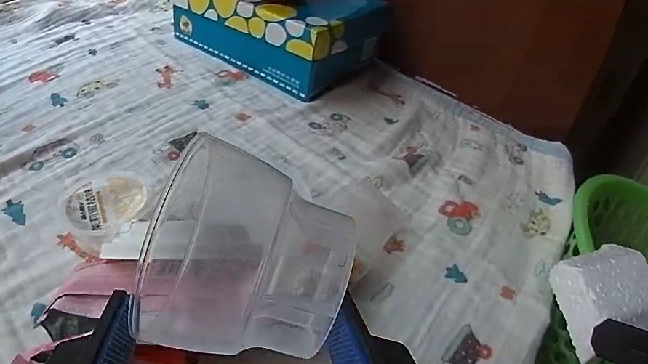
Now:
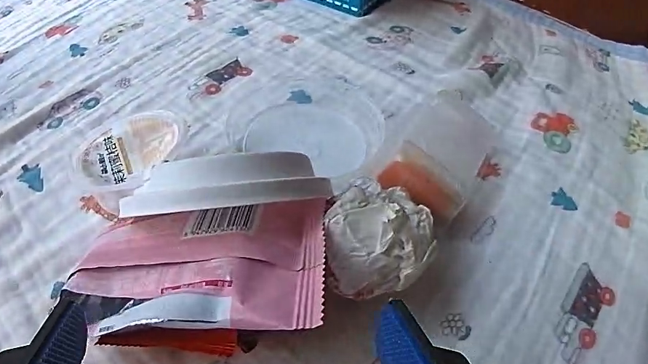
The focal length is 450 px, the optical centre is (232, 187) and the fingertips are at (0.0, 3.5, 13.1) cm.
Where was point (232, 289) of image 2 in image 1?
[185, 320]
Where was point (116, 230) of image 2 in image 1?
[94, 267]
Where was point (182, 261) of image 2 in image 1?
[147, 295]
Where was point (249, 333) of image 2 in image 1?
[194, 354]
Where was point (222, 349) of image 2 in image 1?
out of view
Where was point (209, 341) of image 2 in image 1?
[164, 357]
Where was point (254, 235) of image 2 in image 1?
[204, 282]
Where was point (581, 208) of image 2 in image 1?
[471, 281]
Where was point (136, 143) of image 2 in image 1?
[111, 198]
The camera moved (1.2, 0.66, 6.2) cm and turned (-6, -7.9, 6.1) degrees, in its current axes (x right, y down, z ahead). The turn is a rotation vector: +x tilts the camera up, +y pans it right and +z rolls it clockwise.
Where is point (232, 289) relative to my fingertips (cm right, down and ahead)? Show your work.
Same point in image 1: (185, 320)
Lens distortion: small
With the camera's turn undone = (185, 320) rotated by (6, 7.9, -6.1) degrees = (259, 271)
Disparity in x = 259 - 232 = 27 px
Pixels from centre = 259 - 232 = 27 px
Depth = (focal length * move right - pixels from centre * move ahead) / disparity = (450 * 1.2 - 27 * 6.2) / 27 = (540 - 167.4) / 27 = 372.6 / 27 = 13.8 cm
Right of the camera = (x - centre x) * depth / focal length = (232 - 232) * 13.8 / 450 = 0.0 cm
Down from the camera = (y - centre y) * depth / focal length = (289 - 187) * 13.8 / 450 = 3.1 cm
Offset = (right, down, depth) - fingertips = (0.0, 3.1, 13.8) - (0.0, 3.5, 13.1) = (0.0, -0.4, 0.7) cm
Is that point where the fingertips would close? maybe
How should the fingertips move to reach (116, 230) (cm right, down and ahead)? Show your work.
Same point in image 1: (94, 267)
Lens distortion: small
With the camera's turn undone = (94, 267) rotated by (6, 7.9, -6.1) degrees = (167, 228)
Disparity in x = 167 - 116 = 51 px
Pixels from centre = 167 - 232 = -65 px
Depth = (focal length * move right - pixels from centre * move ahead) / disparity = (450 * 1.2 - (-65) * 6.2) / 51 = (540 - (-403)) / 51 = 943 / 51 = 18.5 cm
Right of the camera = (x - centre x) * depth / focal length = (116 - 232) * 18.5 / 450 = -4.8 cm
Down from the camera = (y - centre y) * depth / focal length = (230 - 187) * 18.5 / 450 = 1.8 cm
Offset = (right, down, depth) - fingertips = (-4.8, 1.8, 18.5) - (0.0, 3.5, 13.1) = (-4.8, -1.7, 5.4) cm
Is that point where the fingertips would close? no
